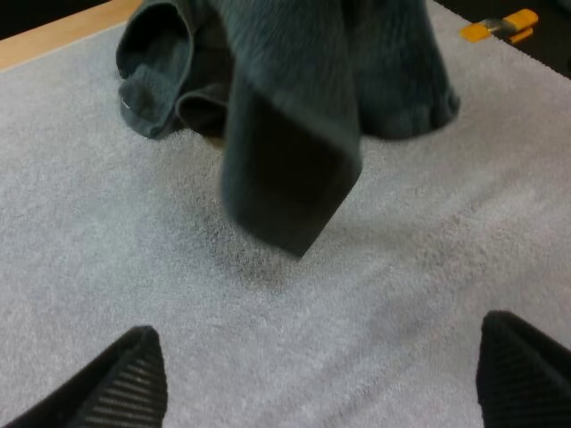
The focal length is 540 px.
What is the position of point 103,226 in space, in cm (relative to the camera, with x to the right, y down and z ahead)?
(-16.4, 0.2, 46.1)

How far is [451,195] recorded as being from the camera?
50.8cm

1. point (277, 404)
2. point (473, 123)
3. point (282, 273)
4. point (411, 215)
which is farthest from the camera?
point (473, 123)

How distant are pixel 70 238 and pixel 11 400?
0.445 feet

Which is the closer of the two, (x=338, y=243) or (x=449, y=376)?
(x=449, y=376)

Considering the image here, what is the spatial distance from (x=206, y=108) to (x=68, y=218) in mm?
161

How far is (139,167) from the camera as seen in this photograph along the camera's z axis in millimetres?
504

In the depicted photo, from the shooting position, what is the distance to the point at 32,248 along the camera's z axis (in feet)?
1.46

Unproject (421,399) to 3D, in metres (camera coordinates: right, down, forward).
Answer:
(0.089, 0.125, 0.390)

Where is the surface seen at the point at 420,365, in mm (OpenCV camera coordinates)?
(92, 105, 406)

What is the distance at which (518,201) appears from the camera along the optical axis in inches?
20.07

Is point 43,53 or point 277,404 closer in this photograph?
point 277,404

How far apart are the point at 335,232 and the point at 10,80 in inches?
14.52

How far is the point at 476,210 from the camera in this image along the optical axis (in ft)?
1.64

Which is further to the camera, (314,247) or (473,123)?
(473,123)

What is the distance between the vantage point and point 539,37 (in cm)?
69.4

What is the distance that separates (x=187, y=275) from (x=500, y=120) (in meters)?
0.37

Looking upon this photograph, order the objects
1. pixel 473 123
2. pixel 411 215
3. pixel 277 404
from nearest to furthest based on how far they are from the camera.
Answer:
pixel 277 404 < pixel 411 215 < pixel 473 123

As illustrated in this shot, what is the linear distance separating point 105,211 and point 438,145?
1.062 feet

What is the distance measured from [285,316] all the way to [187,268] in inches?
3.54

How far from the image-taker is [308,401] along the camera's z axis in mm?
383

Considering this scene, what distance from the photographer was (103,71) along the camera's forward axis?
1.890ft

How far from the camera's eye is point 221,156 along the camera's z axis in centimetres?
51.9
